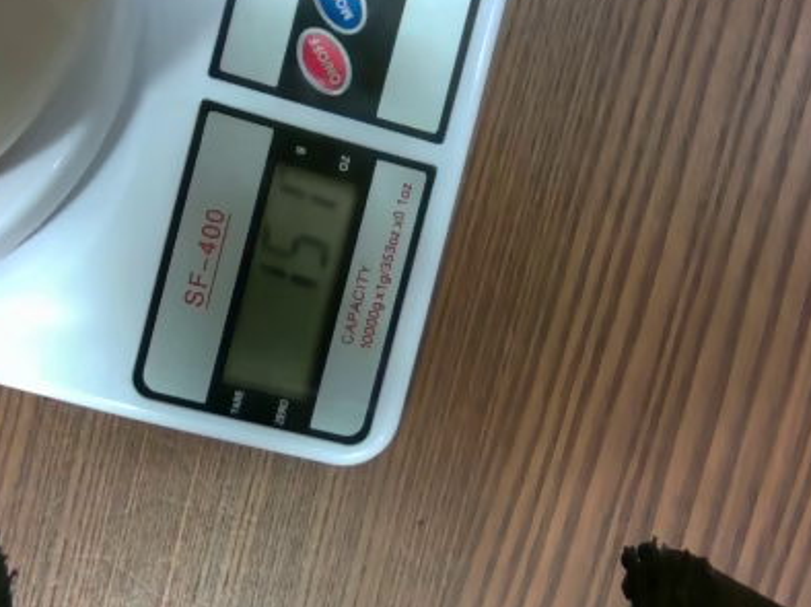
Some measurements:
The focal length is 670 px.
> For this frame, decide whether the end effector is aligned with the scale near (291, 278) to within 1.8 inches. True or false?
True.
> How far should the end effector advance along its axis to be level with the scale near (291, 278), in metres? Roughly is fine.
0.07 metres.
